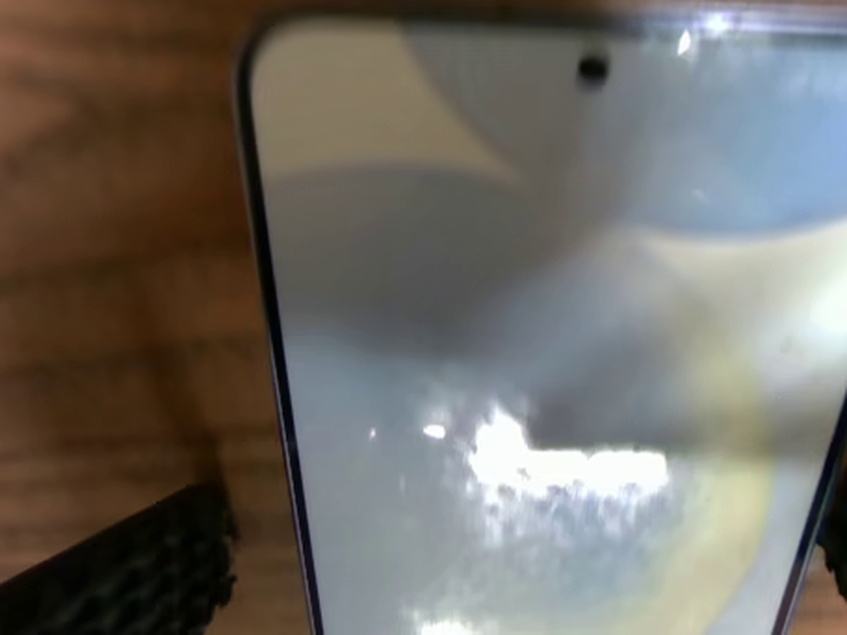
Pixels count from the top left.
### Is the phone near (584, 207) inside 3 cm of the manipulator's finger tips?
No

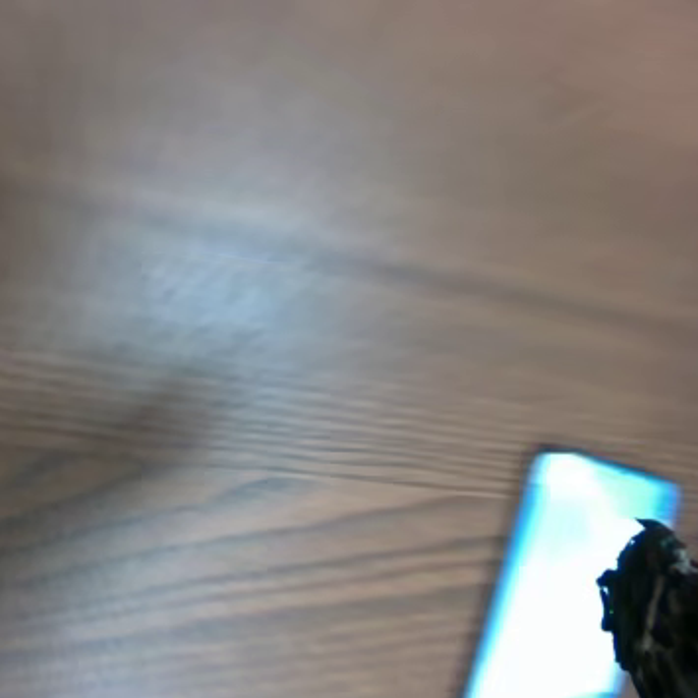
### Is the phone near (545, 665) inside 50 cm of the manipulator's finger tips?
Yes

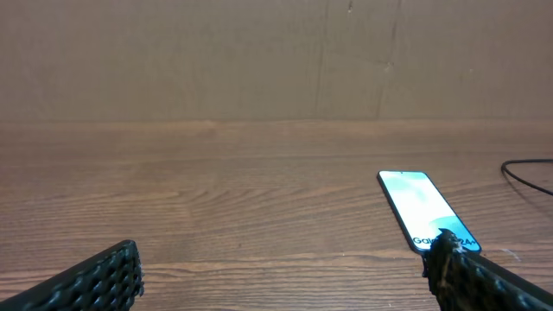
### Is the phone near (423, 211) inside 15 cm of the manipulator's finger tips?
No

